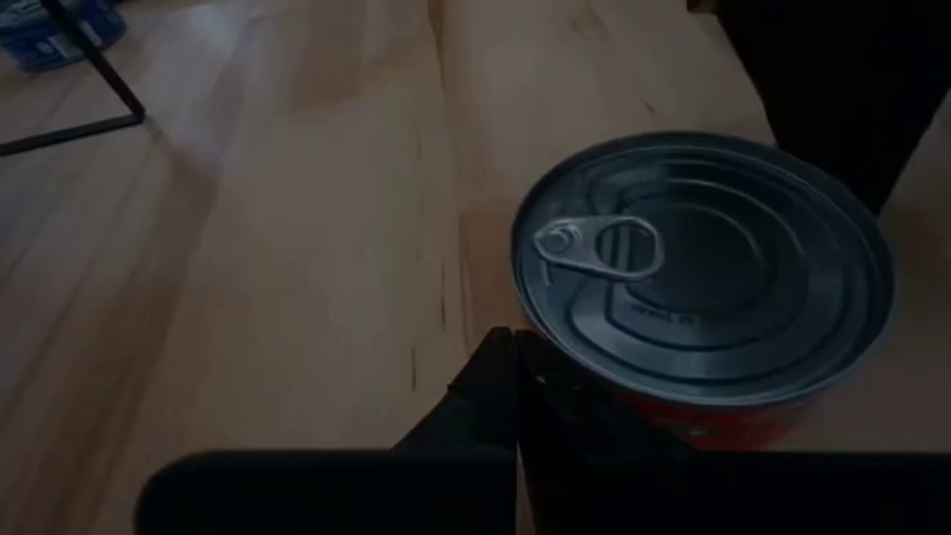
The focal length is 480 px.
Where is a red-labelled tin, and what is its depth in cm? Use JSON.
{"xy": [702, 260], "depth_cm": 11.8}
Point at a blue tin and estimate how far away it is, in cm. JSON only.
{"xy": [40, 49], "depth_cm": 34.2}
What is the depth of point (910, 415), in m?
0.114
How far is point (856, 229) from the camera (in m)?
0.112
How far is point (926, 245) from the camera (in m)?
0.141
